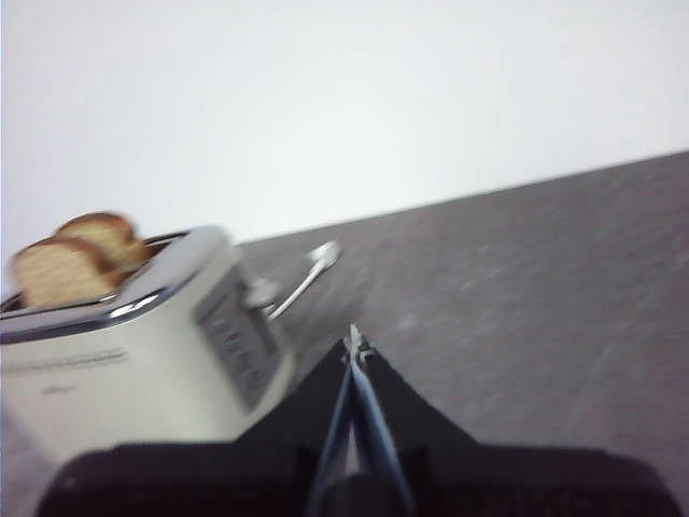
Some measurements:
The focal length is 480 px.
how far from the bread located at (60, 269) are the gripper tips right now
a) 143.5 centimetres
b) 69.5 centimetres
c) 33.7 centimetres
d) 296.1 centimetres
c
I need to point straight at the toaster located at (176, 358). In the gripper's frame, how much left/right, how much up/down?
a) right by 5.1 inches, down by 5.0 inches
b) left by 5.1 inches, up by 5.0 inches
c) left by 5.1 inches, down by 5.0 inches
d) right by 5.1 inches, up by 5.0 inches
c
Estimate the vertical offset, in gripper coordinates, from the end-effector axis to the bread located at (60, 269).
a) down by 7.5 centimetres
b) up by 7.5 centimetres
a
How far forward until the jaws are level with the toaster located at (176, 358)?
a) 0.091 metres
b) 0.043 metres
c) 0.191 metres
c
